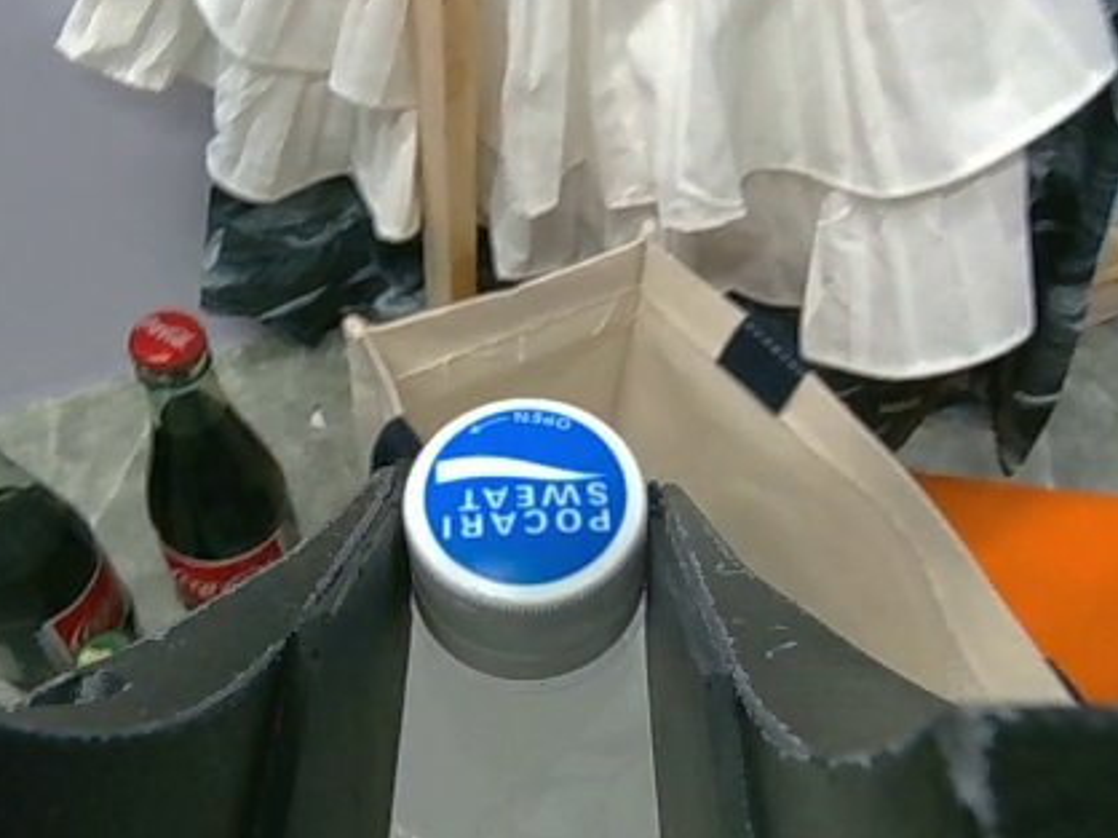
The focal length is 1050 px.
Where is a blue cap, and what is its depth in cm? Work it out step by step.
Location: (525, 501)
Endpoints: (525, 400), (525, 676)
Apparent span = 676 - 400 = 276 px
Actual span ≈ 3.4 cm
Distance from the camera = focal length * actual span / apparent span = 1050 * 3.4 / 276 = 12.9 cm
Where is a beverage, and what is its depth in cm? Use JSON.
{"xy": [28, 576], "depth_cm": 41.3}
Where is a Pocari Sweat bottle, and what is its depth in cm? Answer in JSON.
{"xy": [525, 831], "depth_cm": 17.6}
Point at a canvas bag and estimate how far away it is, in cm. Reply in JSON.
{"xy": [621, 336], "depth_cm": 50.5}
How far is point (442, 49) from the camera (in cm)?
50.2
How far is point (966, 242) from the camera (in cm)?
46.6
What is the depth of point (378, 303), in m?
0.688
